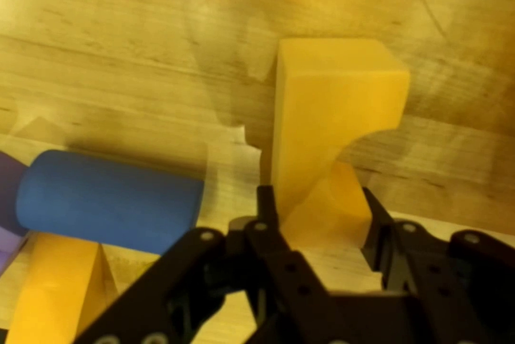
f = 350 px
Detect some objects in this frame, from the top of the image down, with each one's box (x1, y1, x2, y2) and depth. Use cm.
orange block: [271, 39, 410, 247]; 11.1 cm
orange block: [6, 233, 113, 344]; 20.5 cm

